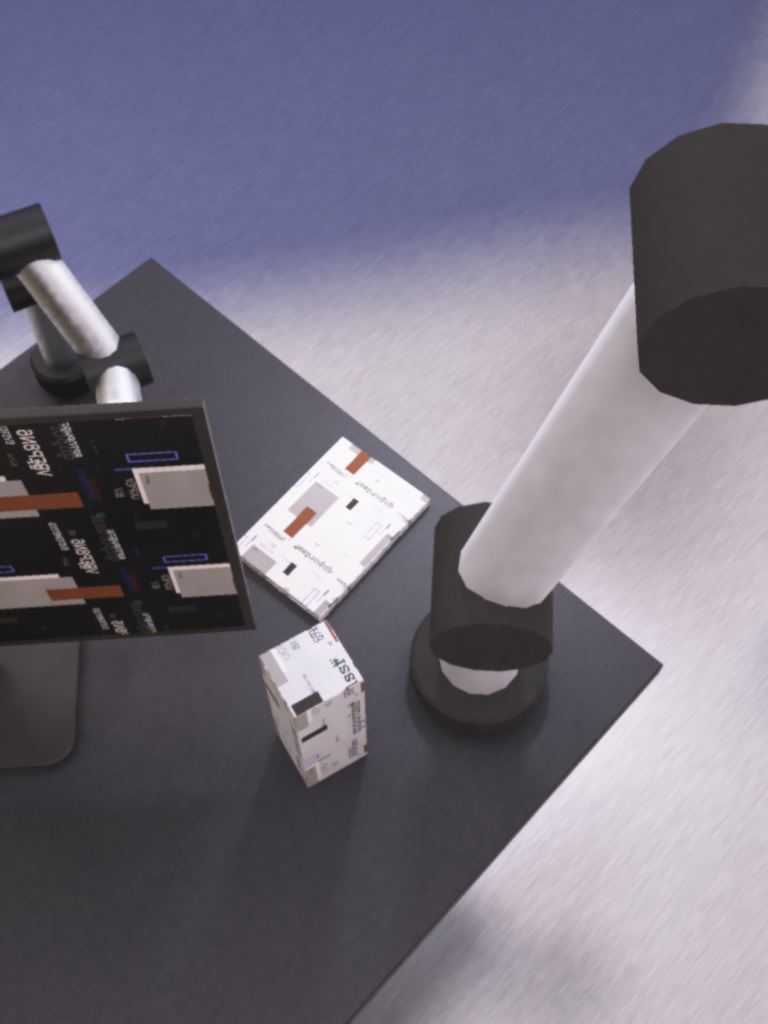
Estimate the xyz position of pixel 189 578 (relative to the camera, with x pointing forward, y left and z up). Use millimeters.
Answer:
(1026, 168, -58)

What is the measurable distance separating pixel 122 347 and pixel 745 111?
2100 mm

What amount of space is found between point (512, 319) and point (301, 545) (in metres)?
1.367

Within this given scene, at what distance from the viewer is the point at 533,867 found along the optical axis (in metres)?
1.981

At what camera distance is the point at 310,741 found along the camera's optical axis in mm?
1074

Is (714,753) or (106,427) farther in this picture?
(714,753)

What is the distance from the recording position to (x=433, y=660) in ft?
3.983

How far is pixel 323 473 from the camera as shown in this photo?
1348 mm

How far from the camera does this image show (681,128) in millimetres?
2818

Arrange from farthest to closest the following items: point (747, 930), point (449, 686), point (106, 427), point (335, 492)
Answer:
point (747, 930) > point (335, 492) > point (449, 686) > point (106, 427)

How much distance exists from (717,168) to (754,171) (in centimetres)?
2.0

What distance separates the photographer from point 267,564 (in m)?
1.291

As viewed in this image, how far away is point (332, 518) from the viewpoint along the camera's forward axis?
4.328ft

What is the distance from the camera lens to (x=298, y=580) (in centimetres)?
128.2

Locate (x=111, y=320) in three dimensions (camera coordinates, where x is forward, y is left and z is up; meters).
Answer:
(1.471, 0.339, 0.238)

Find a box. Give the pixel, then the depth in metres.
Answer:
(316, 702), 1.010 metres

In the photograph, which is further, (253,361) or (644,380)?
(253,361)

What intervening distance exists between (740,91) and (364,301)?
1.117m
